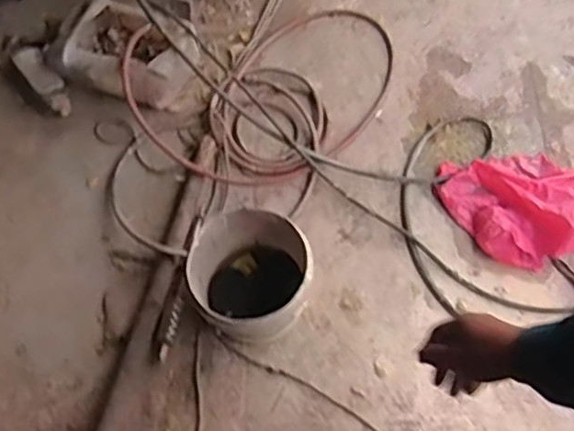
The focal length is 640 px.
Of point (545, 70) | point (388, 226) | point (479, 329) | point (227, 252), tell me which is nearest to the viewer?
point (479, 329)

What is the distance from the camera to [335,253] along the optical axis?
1.586 m

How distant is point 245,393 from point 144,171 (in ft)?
2.060

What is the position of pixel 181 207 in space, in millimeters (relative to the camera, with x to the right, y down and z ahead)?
(-262, -22, 1632)

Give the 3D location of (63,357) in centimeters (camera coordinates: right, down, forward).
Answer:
(-50.4, 32.3, 152.2)

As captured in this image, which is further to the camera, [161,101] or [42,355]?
[161,101]

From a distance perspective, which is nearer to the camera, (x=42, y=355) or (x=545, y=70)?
(x=42, y=355)

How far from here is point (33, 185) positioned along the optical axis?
5.605 feet

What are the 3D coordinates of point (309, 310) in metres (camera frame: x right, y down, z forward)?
(0.056, 0.225, 1.541)

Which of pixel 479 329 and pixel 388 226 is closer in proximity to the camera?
pixel 479 329

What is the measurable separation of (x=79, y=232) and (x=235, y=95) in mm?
521

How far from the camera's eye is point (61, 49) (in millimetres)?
1746

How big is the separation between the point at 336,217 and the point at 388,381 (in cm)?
41.8

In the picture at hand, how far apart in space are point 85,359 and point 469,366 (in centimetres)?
108.9

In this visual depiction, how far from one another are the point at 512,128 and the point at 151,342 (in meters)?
1.068

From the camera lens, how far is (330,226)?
160.9 cm

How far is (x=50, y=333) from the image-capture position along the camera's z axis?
1.550 m

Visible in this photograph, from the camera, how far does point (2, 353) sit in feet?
5.057

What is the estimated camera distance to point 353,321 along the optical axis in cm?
152.3

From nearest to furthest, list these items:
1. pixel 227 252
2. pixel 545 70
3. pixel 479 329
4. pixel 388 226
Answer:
pixel 479 329
pixel 227 252
pixel 388 226
pixel 545 70

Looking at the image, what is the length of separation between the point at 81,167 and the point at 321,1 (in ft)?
2.721

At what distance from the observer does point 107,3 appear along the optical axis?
176.5 centimetres

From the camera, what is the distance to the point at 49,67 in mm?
1754
